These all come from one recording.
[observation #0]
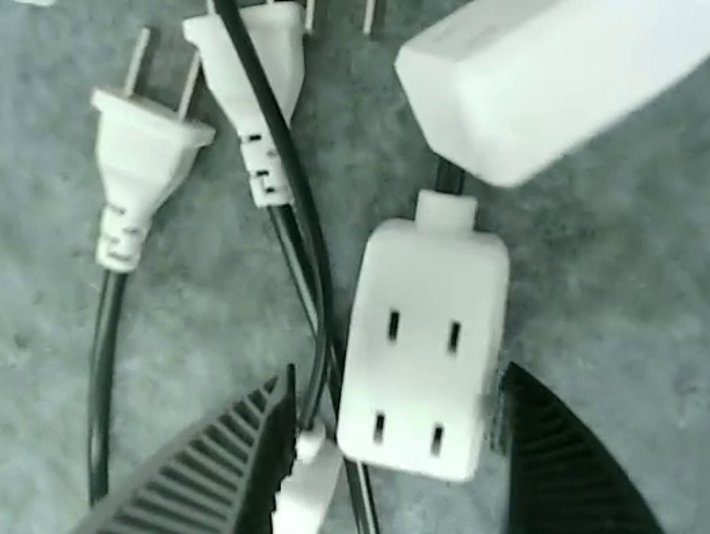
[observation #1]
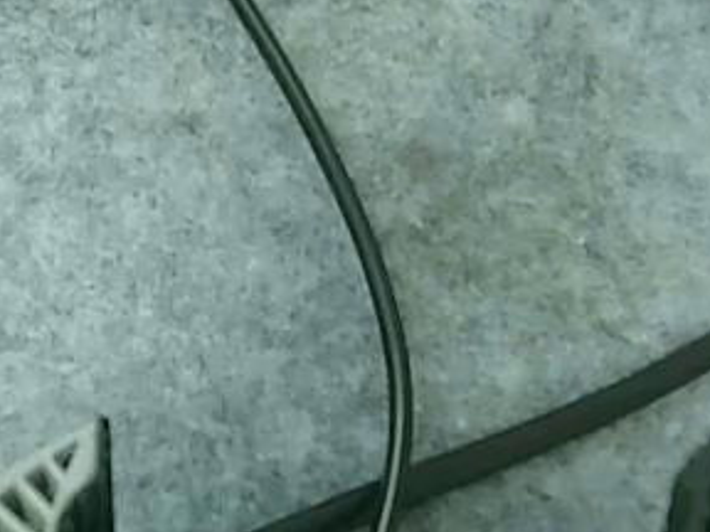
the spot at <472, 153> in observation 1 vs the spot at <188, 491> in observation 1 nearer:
the spot at <188, 491> in observation 1
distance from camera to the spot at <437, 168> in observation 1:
0.19 meters
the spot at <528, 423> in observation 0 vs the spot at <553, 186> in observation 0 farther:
the spot at <553, 186> in observation 0
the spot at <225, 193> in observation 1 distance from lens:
0.18 meters
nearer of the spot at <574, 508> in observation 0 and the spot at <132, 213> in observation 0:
the spot at <574, 508> in observation 0
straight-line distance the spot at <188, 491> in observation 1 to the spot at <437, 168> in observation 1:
0.07 meters
